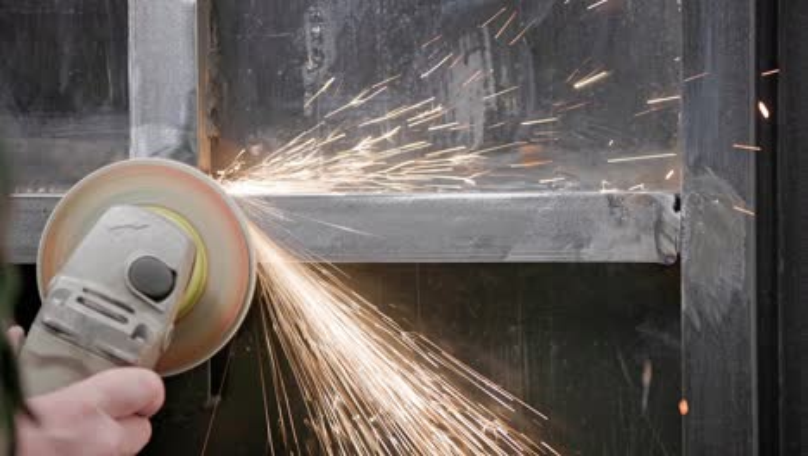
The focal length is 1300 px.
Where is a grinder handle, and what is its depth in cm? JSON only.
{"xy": [56, 361], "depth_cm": 69.1}
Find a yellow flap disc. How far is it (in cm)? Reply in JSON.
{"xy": [195, 218], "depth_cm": 76.0}
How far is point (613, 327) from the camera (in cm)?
85.3
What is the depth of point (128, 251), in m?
0.706
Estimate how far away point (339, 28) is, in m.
0.846
